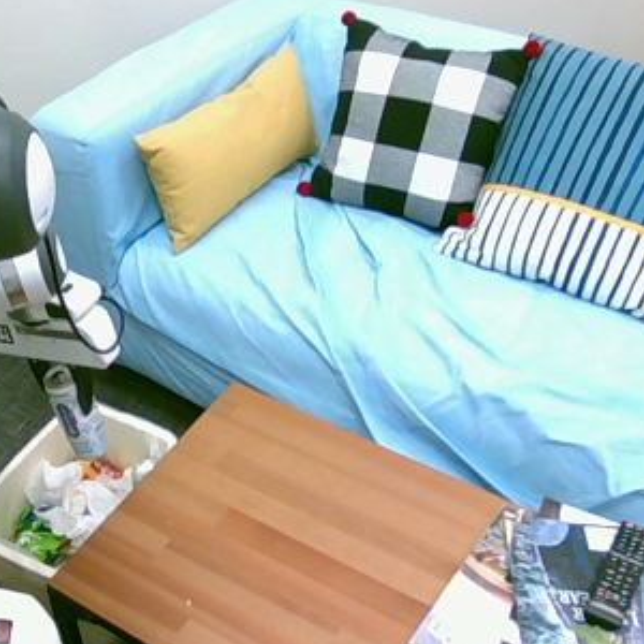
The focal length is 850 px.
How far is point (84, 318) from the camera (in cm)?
107.1
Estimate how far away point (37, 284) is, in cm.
95.5
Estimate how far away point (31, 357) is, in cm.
117.7
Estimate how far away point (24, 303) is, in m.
0.975
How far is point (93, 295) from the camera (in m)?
1.075
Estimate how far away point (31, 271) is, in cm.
94.5
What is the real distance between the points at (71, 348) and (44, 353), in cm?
5.3
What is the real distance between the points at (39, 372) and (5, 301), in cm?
23.8
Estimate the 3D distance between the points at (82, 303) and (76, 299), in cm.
0.9
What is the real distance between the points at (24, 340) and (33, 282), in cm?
20.7
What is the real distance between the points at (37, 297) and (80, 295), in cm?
10.3
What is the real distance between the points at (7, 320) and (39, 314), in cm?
9.2
